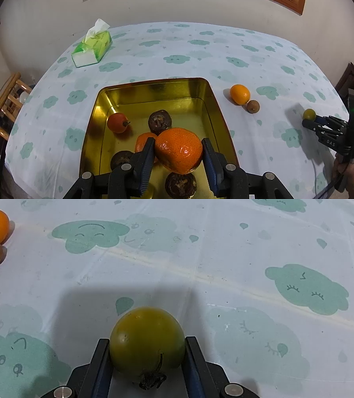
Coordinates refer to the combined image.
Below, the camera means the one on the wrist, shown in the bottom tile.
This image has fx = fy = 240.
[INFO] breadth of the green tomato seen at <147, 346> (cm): 3.4
